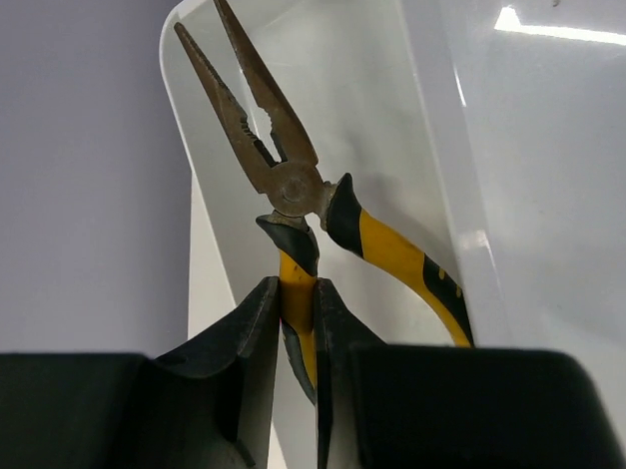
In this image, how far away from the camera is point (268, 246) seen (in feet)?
0.640

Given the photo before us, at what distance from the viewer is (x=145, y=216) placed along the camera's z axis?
24.8 centimetres

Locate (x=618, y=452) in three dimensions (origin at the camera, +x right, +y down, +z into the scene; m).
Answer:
(0.024, 0.017, 0.030)

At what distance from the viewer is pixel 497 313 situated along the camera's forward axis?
0.137 metres

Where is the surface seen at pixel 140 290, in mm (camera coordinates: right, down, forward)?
(-119, 39, 267)

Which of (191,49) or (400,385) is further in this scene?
(191,49)

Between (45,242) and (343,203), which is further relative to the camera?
(45,242)

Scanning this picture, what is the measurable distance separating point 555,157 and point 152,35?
0.200 metres

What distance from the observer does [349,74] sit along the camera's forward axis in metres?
0.146

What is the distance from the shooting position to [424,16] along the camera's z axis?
0.126 metres

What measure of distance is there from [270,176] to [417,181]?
2.26 inches

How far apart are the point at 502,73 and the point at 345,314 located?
86mm

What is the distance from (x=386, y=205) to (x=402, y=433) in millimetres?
127

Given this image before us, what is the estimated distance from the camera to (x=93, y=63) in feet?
0.634

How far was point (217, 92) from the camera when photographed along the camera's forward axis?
11.2cm

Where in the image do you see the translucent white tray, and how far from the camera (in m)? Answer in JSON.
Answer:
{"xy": [433, 147], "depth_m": 0.135}

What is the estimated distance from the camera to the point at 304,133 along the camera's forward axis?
114mm
